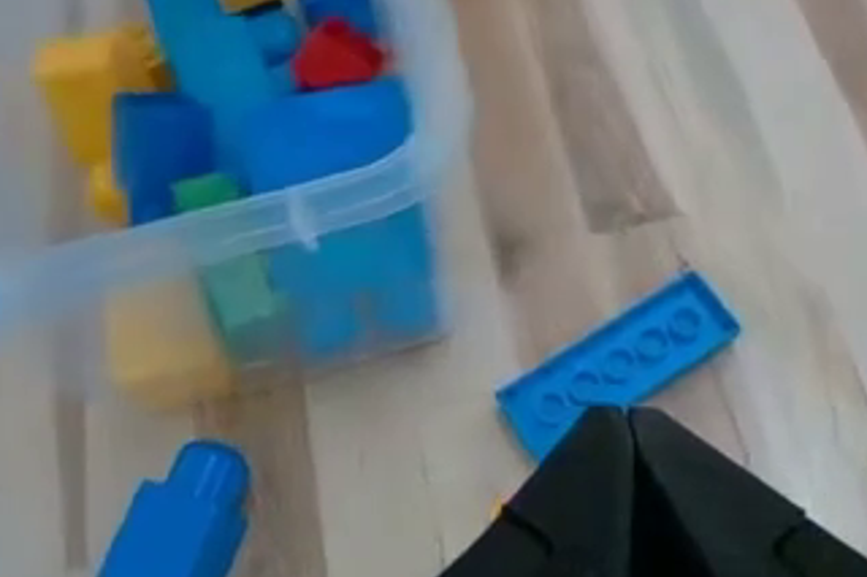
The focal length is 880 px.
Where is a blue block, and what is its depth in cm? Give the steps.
Pixel: (673, 329)
Endpoints: (516, 430), (720, 301)
Size in the image = sqrt((720 - 516)**2 + (430 - 301)**2) = 241 px
True size ~ 9.7 cm
Distance from the camera = focal length * true size / size in the image = 880 * 9.7 / 241 = 35.4 cm
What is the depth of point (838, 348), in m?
0.357
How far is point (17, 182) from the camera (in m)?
0.407
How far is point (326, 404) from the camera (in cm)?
35.6
